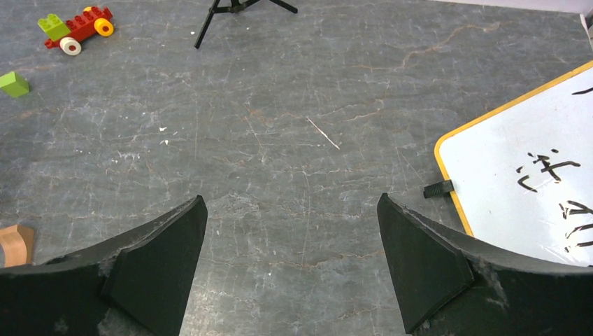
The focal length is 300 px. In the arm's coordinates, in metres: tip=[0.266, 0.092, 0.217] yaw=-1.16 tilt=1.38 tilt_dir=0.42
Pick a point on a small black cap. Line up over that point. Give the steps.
Small black cap: at (438, 188)
Where the gripper would land: (306, 273)
Error right in the image ≈ 0.151 m
Error up in the image ≈ 0.085 m
Image right, in the arm's axes = (cos(yaw), sin(yaw)) = (cos(-1.16), sin(-1.16)) = (0.399, -0.917)
Image up, in the arm's axes = (-sin(yaw), cos(yaw)) = (0.917, 0.399)
Move = error right × image right + error up × image up = 0.151 × (0.399, -0.917) + 0.085 × (0.917, 0.399) = (0.138, -0.105) m
Target = tip + move = (0.266, 0.092) + (0.138, -0.105) = (0.404, -0.013) m
Length of the move = √(0.138² + (-0.105)²) = 0.173 m
Lined up before moving (within 0.02 m)? 0.173 ≥ 0.02, so no
